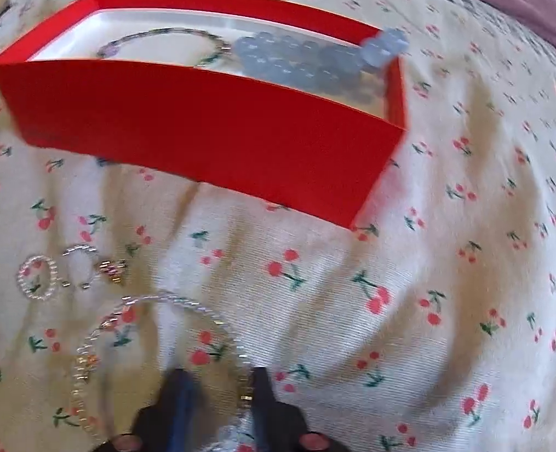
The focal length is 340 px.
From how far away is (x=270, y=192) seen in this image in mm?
139

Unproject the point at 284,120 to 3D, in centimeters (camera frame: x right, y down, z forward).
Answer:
(0.3, -3.5, 10.9)

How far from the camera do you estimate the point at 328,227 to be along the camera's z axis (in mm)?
140

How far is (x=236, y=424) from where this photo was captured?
9.7 centimetres

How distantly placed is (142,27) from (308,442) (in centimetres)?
20.7

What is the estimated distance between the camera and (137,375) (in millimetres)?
100

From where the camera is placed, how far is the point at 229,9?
159mm

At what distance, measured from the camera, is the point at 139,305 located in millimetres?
113

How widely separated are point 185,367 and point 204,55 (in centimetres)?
13.6

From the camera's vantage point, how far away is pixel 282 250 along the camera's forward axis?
0.130 metres

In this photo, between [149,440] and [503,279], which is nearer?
[149,440]

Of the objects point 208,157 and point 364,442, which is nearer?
point 364,442

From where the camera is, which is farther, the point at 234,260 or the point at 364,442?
the point at 234,260

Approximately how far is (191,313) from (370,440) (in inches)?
3.08

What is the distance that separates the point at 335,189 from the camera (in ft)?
0.423

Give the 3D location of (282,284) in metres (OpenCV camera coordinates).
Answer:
(0.002, 0.021, 0.123)

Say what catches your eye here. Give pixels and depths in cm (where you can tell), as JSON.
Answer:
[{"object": "red box", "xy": [208, 149], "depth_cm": 12.9}, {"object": "clear beaded bracelet", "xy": [109, 330]}]

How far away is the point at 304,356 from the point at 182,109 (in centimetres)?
9.8
